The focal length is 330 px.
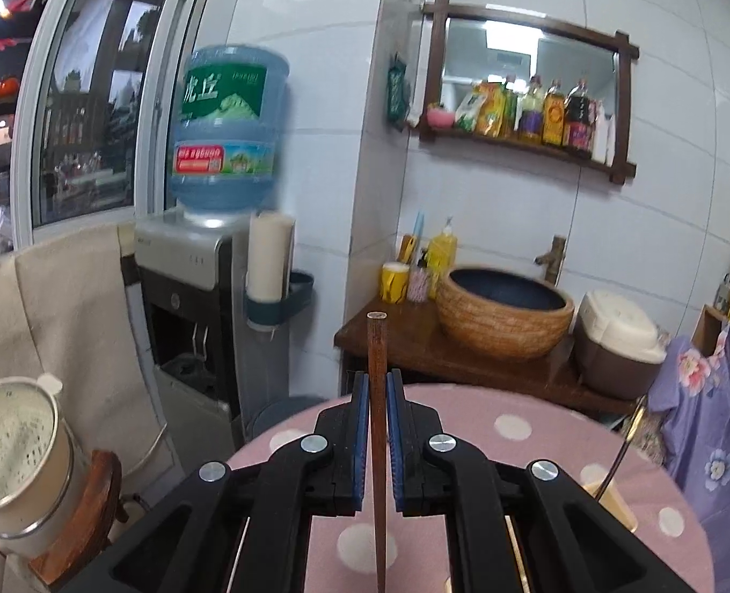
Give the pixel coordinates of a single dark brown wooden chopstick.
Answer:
(376, 452)

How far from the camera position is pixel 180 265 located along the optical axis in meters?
0.618

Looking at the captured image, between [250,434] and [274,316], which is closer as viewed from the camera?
[274,316]

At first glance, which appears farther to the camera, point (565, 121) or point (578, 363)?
point (565, 121)

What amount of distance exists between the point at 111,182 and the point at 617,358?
1.274m

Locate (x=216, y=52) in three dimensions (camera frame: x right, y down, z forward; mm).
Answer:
(-315, -504, 492)

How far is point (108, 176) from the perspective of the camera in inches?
24.40

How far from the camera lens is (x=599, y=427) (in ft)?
1.631

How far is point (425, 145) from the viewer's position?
3.327 ft

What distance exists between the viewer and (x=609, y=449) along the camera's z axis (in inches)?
17.16

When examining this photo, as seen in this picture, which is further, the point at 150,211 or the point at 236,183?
the point at 150,211

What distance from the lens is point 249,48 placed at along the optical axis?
51.3cm

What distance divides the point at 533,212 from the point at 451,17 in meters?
0.758

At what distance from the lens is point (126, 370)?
72.3 cm

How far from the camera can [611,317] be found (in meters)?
0.566

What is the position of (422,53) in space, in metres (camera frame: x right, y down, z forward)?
(0.188, -0.831, 0.891)

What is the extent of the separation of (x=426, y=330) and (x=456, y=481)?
0.813 m

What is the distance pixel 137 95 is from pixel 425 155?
0.929 meters
